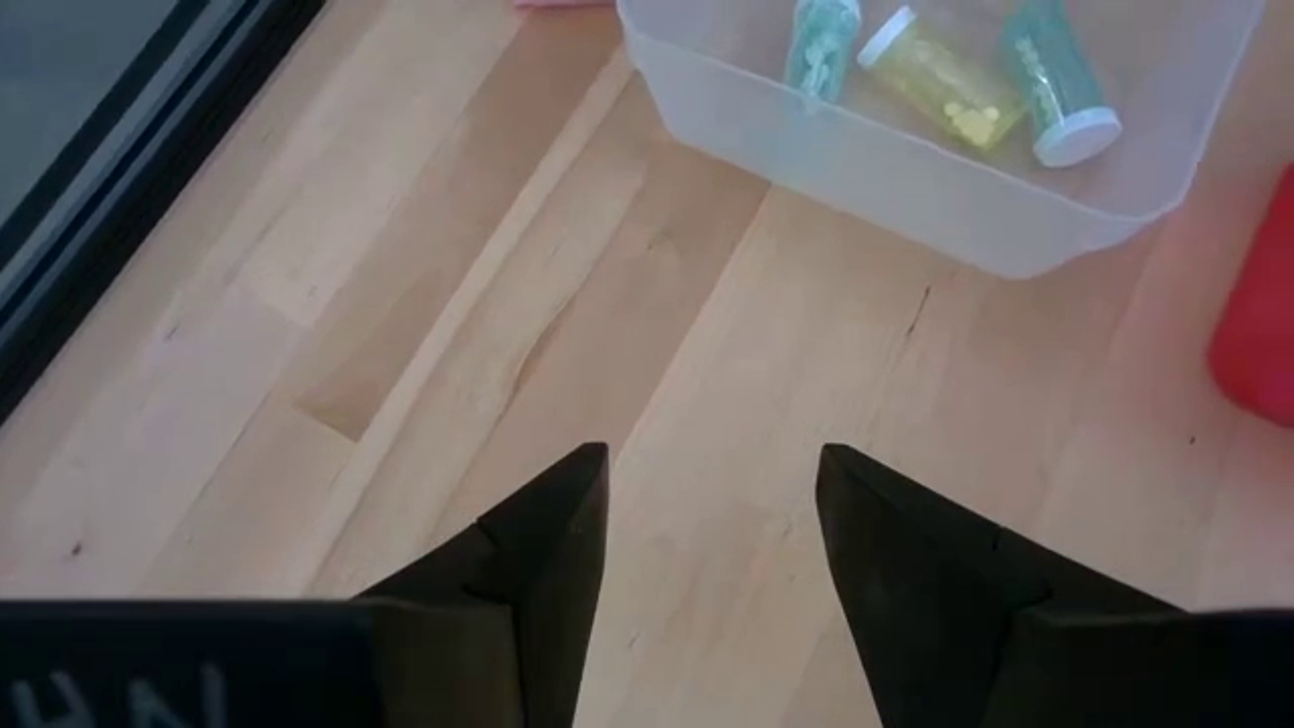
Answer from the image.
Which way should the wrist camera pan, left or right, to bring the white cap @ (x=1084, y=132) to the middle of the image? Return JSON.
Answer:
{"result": "right"}
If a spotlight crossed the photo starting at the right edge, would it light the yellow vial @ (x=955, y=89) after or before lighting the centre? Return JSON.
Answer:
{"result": "before"}
